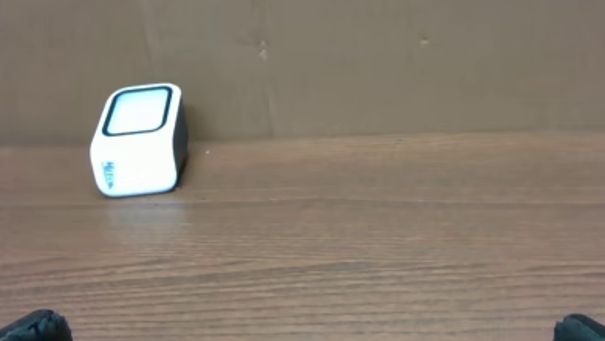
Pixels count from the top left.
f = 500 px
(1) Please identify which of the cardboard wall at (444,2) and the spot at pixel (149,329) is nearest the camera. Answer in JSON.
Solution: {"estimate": "spot at pixel (149,329)"}
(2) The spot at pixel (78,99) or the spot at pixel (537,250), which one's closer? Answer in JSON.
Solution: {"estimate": "spot at pixel (537,250)"}
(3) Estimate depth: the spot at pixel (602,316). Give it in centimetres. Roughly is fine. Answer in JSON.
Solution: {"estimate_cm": 33}
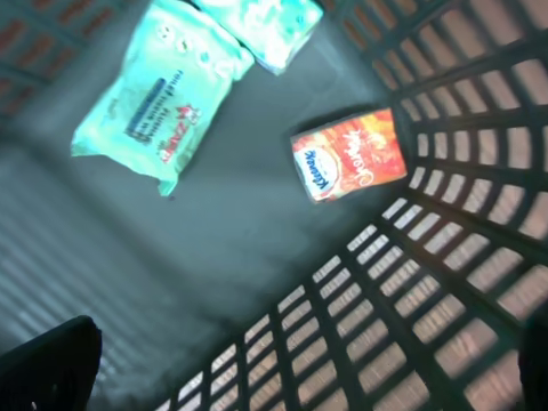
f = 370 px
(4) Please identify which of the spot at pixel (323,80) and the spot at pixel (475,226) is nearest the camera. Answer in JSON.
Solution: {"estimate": "spot at pixel (475,226)"}
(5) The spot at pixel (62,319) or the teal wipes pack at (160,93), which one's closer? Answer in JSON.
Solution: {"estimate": "teal wipes pack at (160,93)"}
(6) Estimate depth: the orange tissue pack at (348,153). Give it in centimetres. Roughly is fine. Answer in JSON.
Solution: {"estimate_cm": 26}
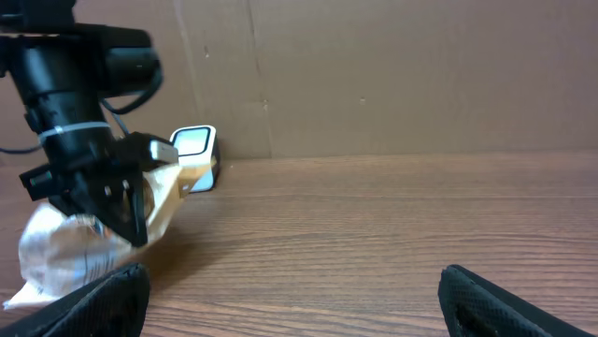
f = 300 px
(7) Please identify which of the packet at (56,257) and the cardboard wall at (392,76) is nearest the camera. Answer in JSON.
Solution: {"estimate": "packet"}
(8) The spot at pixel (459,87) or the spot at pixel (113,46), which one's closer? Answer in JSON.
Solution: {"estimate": "spot at pixel (113,46)"}
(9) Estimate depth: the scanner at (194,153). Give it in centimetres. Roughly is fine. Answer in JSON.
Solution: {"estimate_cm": 54}
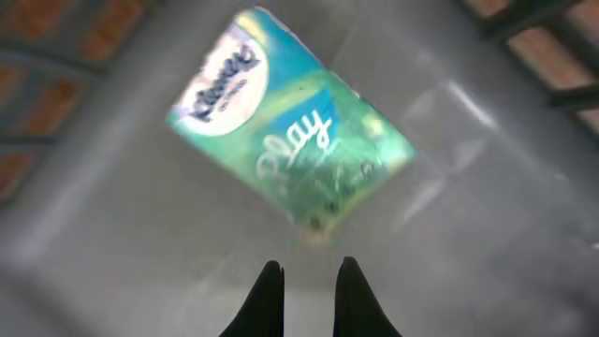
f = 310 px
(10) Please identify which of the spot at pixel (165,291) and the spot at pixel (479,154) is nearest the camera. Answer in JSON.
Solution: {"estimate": "spot at pixel (479,154)"}
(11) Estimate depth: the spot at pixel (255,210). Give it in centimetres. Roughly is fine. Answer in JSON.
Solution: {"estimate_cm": 13}
